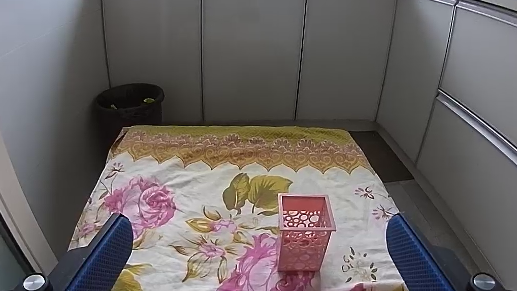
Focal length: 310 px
Question: The pink perforated plastic holder: how wide?
Answer: 2.9 inches

Question: Along the viewing direction, how far away is the pink perforated plastic holder?
Answer: 16.3 inches

